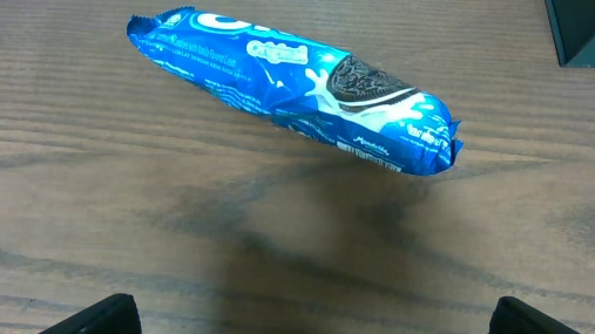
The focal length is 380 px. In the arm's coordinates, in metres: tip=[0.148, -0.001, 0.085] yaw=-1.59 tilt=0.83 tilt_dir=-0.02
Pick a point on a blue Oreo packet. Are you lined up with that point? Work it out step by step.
Blue Oreo packet: pixel (290, 90)
Spot straight below the gripper: (310, 323)
Gap right in the image ≈ -0.011 m
Gap up in the image ≈ 0.111 m
Image right, in the arm's axes = (cos(yaw), sin(yaw)) = (cos(-1.59), sin(-1.59)) = (-0.019, -1.000)
Image up, in the arm's axes = (-sin(yaw), cos(yaw)) = (1.000, -0.019)
Move = gap right · image right + gap up · image up = -0.011 · (-0.019, -1.000) + 0.111 · (1.000, -0.019) = (0.111, 0.009) m
Goal = tip + move = (0.148, -0.001) + (0.111, 0.009) = (0.259, 0.008) m
Distance to move = √(0.111² + 0.009²) = 0.111 m
Lined up (within 0.02 m)? 0.111 ≥ 0.02, so no
